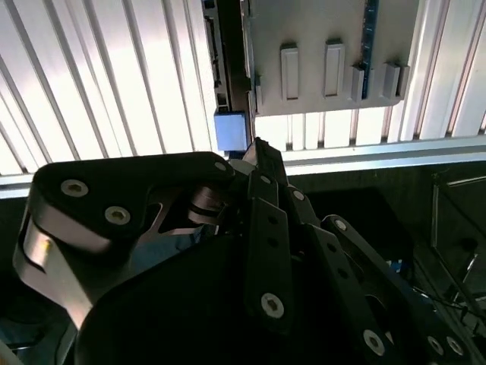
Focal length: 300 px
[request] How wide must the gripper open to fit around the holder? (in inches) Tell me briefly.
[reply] The holder: about 0.7in.
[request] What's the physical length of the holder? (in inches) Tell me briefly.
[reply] Looks like 2.2in.
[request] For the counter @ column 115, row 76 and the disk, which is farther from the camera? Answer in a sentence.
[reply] The counter is further.
